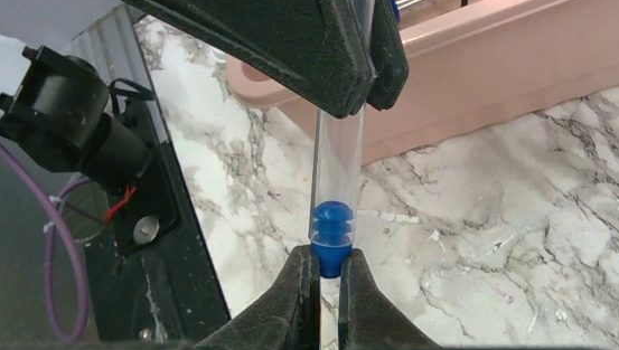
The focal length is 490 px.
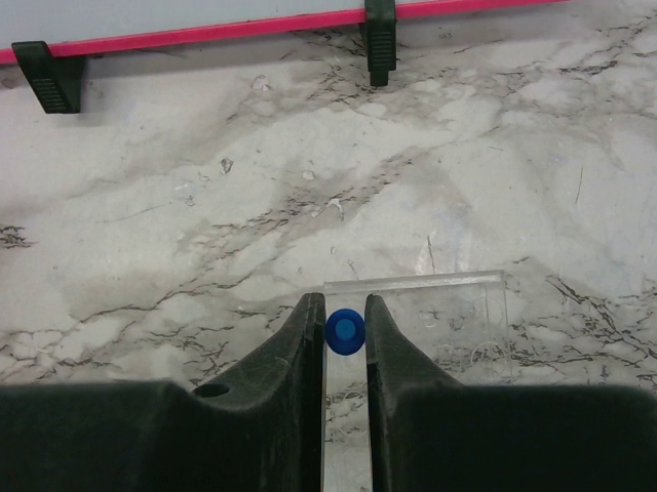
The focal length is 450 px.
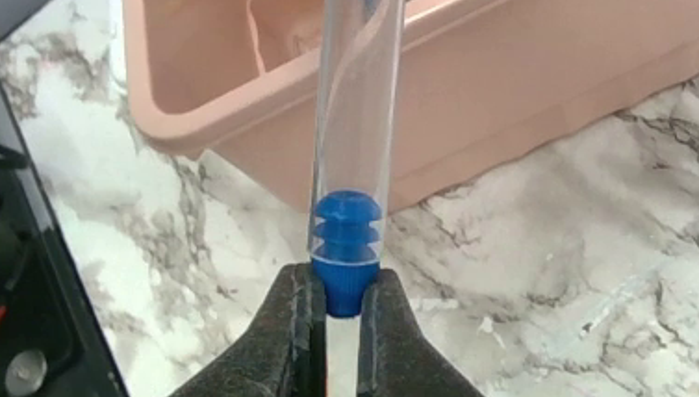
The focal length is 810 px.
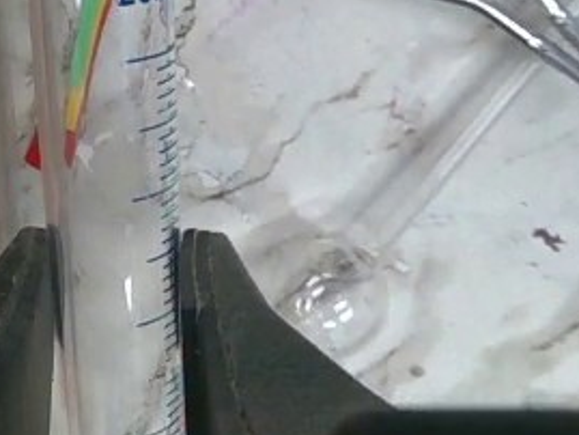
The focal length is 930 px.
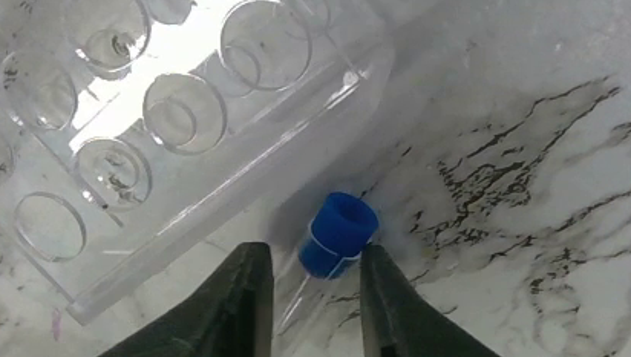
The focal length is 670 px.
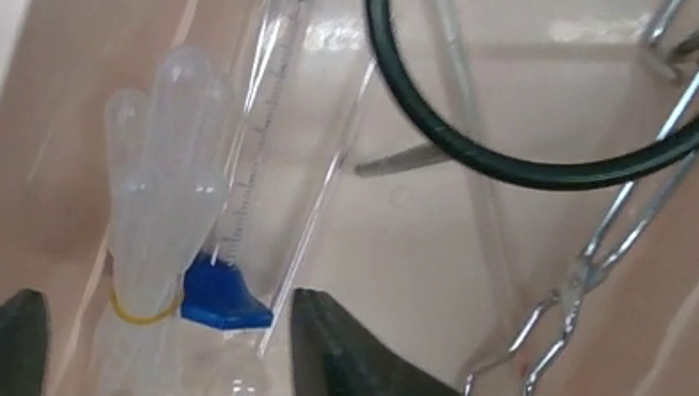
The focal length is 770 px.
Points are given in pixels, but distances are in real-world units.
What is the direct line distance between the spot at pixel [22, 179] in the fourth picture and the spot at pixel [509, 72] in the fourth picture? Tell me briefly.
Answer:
About 128 mm apart.
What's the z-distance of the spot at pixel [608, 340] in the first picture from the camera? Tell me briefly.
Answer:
Somewhere near 276 mm.
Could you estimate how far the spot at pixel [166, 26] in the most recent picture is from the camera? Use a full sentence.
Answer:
The camera is 234 mm from the spot at pixel [166, 26] in the most recent picture.
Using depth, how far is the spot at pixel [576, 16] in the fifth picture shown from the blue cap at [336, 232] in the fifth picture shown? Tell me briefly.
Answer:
I get 65 mm.
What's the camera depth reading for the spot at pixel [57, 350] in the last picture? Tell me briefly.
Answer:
Estimated at 253 mm.
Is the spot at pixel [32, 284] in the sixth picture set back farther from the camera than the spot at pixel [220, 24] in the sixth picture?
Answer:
No
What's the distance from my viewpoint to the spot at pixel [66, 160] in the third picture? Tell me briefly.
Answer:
Roughly 570 mm from the viewpoint.
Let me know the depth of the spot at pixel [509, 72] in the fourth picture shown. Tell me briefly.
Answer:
About 244 mm from the camera.
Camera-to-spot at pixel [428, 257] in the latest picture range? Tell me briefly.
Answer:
Around 296 mm.
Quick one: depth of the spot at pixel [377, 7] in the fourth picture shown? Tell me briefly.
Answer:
Roughly 231 mm.
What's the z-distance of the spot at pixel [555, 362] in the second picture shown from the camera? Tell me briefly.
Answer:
About 206 mm.
